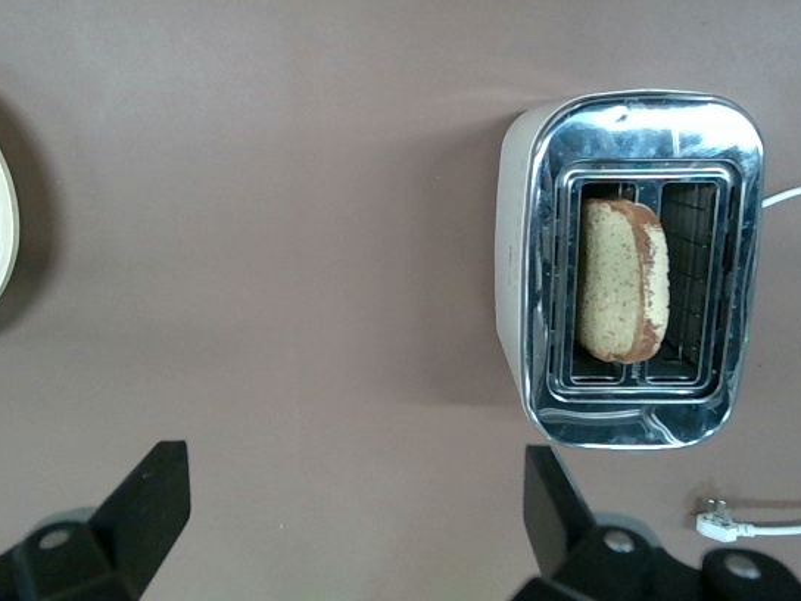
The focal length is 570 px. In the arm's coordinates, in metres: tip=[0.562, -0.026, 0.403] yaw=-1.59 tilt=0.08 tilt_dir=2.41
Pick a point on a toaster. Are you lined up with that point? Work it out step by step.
Toaster: at (679, 152)
Going straight down, the gripper lands at: (407, 237)
Gap right in the image ≈ 0.177 m
Gap up in the image ≈ 0.083 m
Image right, in the arm's axes = (cos(yaw), sin(yaw)) = (cos(-1.59), sin(-1.59)) = (-0.019, -1.000)
Image up, in the arm's axes = (-sin(yaw), cos(yaw)) = (1.000, -0.019)
Move = gap right × image right + gap up × image up = 0.177 × (-0.019, -1.000) + 0.083 × (1.000, -0.019) = (0.080, -0.179) m
Target = tip + move = (0.562, -0.026) + (0.080, -0.179) = (0.642, -0.205) m
Length of the move = √(0.080² + (-0.179)²) = 0.196 m
Lined up (within 0.02 m)? 0.196 ≥ 0.02, so no
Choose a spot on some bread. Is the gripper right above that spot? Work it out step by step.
Bread: at (623, 298)
Going straight down, the gripper lands at: (407, 237)
Gap right in the image ≈ 0.139 m
Gap up in the image ≈ -0.004 m
Image right, in the arm's axes = (cos(yaw), sin(yaw)) = (cos(-1.59), sin(-1.59)) = (-0.019, -1.000)
Image up, in the arm's axes = (-sin(yaw), cos(yaw)) = (1.000, -0.019)
Move = gap right × image right + gap up × image up = 0.139 × (-0.019, -1.000) + (-0.004) × (1.000, -0.019) = (-0.007, -0.139) m
Target = tip + move = (0.562, -0.026) + (-0.007, -0.139) = (0.555, -0.165) m
Length of the move = √((-0.007)² + (-0.139)²) = 0.139 m
Lined up (within 0.02 m)? 0.139 ≥ 0.02, so no
